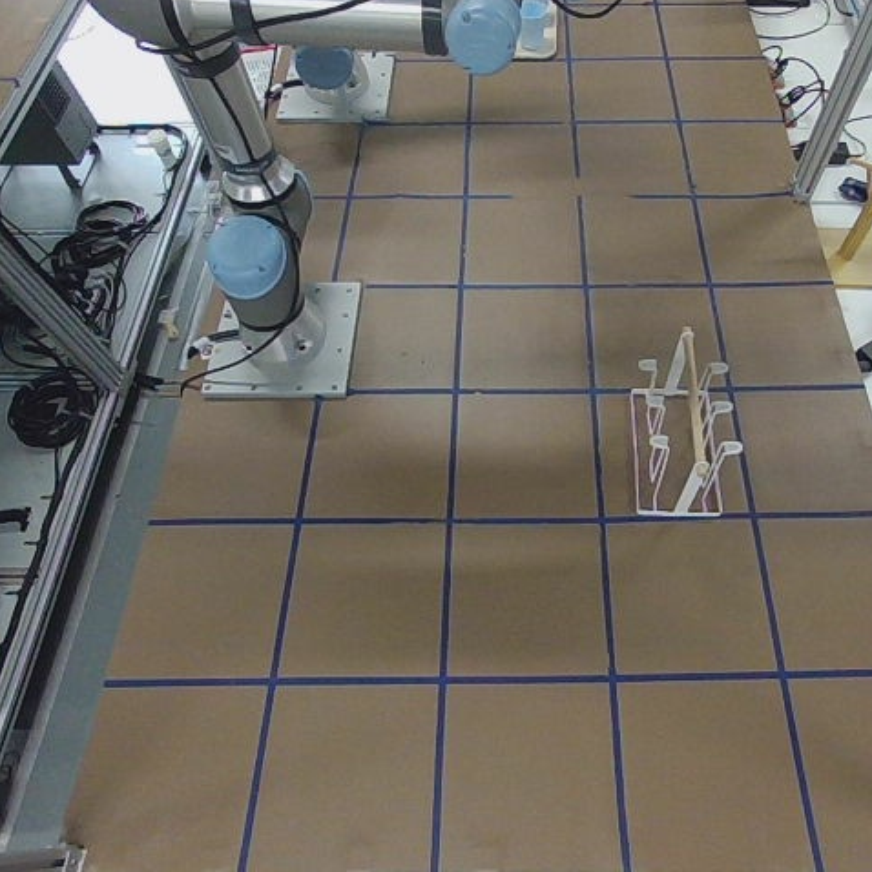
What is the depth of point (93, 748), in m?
0.906
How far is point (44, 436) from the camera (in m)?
1.890
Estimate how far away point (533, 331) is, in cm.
124.5
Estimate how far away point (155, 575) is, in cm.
102.5
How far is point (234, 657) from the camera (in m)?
0.959
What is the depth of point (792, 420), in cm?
114.9
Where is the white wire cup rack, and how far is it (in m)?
(679, 453), 1.115 m
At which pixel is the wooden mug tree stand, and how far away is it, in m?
(856, 254), 1.406 m
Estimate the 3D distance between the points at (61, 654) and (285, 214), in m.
1.406
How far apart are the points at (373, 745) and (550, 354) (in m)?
0.688
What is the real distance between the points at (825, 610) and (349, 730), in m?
0.698
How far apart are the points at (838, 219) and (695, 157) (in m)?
0.343
